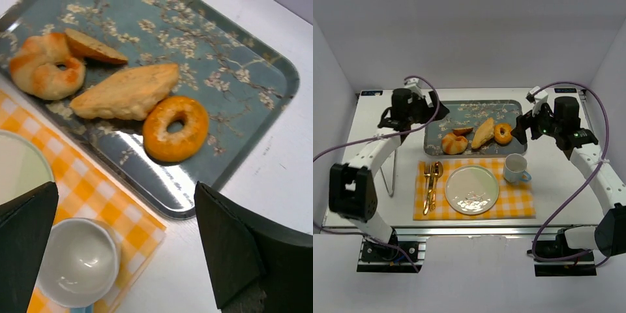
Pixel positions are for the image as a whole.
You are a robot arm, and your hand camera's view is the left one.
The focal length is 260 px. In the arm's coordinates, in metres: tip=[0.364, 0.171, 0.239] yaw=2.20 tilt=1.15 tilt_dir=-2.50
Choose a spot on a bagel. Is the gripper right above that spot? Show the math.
Bagel: pixel (176, 127)
Going straight down, the gripper lands at: (134, 212)
Offset right in the picture ~ 0.062 m
Offset up in the picture ~ 0.126 m
Picture right, in the arm's axes = (cos(yaw), sin(yaw)) = (cos(2.20), sin(2.20)) = (-0.589, 0.808)
Picture up, in the arm's axes = (-sin(yaw), cos(yaw)) = (-0.808, -0.589)
Move = offset right * picture right + offset up * picture up = 0.062 * (-0.589, 0.808) + 0.126 * (-0.808, -0.589) = (-0.138, -0.024) m
New position = tip + move = (0.364, 0.171) + (-0.138, -0.024) = (0.226, 0.147) m
Length of the move = sqrt((-0.138)**2 + (-0.024)**2) = 0.140 m
Lined up (within 0.02 m)? 0.140 >= 0.02, so no
